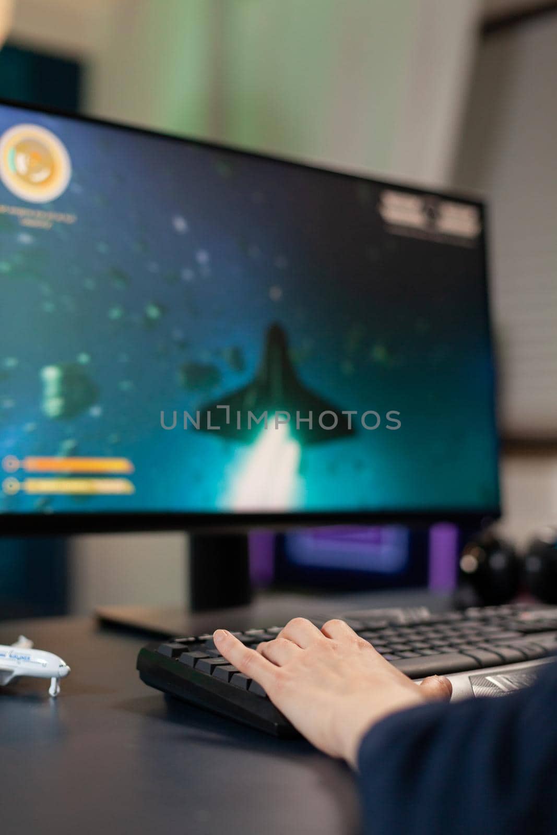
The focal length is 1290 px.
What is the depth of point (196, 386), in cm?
130.6
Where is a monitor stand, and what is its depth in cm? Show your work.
Pixel: (213, 595)
Edges: (96, 613), (321, 601)
Apparent size = √((321 - 96)² + (613 - 601)²) = 225 px
Real size ≈ 24.7 cm
Depth = focal length × real size / apparent size = 1290 × 24.7 / 225 = 141.6 cm
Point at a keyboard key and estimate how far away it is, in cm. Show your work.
Pixel: (436, 665)
Edges: (395, 666), (477, 661)
Apparent size = √((477 - 395)² + (666 - 661)²) = 82 px
Real size ≈ 6.3 cm
Depth = focal length × real size / apparent size = 1290 × 6.3 / 82 = 99.1 cm
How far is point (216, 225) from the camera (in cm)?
133.5
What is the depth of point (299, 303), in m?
1.38
